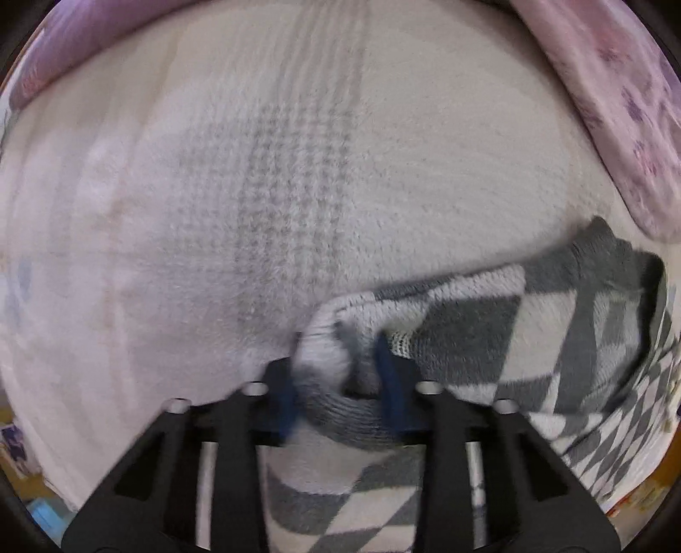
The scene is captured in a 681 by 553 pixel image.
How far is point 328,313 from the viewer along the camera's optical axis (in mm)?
110

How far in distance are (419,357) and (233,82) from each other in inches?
6.91

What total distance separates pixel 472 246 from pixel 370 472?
13.0 cm

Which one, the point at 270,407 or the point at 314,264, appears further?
the point at 314,264

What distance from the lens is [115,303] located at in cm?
11.4

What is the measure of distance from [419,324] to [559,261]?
0.310 ft

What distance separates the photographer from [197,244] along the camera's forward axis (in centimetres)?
11.3

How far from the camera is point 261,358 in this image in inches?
4.47

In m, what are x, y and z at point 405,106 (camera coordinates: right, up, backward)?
(0.033, 0.086, -0.110)

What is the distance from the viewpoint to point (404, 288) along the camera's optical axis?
4.38 inches

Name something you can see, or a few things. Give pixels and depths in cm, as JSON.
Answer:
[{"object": "pale fuzzy blanket", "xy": [213, 213], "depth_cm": 11.2}]

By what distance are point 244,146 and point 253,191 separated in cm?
2.5

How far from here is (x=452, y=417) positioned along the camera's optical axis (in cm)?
6.4

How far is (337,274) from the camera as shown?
11.2 centimetres

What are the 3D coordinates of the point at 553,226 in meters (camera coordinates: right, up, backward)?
(0.120, 0.028, -0.111)

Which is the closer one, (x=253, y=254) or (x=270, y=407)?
(x=270, y=407)

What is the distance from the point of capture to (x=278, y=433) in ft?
0.207
